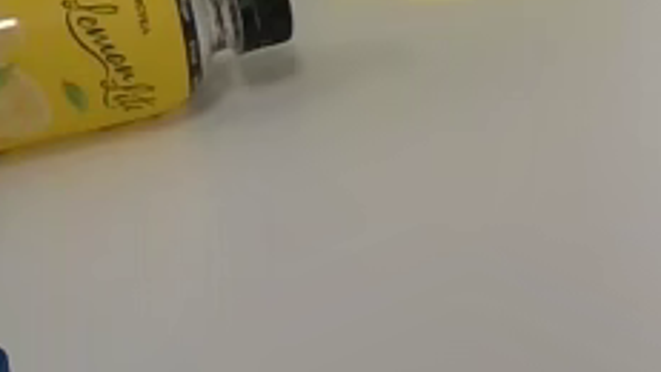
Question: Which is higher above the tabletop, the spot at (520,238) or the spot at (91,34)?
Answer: The spot at (91,34)

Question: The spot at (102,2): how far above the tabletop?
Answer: Approx. 0.055 m

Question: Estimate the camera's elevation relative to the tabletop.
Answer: Approx. 0.205 m

